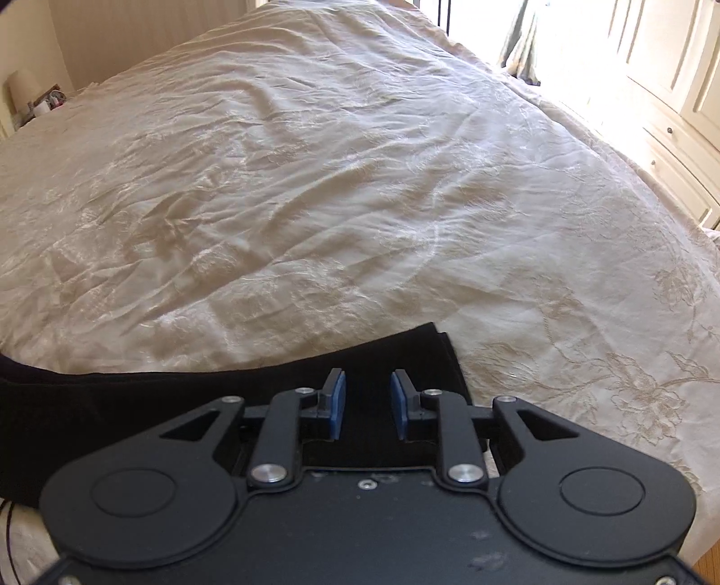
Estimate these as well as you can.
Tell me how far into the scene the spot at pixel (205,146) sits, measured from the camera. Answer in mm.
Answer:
The depth is 438mm.
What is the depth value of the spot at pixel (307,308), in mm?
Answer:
Close to 279mm.
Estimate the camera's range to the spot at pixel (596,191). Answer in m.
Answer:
The spot at pixel (596,191) sits about 0.348m away.
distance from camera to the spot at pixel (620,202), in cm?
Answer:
Approximately 33.0cm.
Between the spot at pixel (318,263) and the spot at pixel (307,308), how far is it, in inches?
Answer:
Around 1.9in, point to point.
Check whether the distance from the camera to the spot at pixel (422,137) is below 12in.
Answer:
no
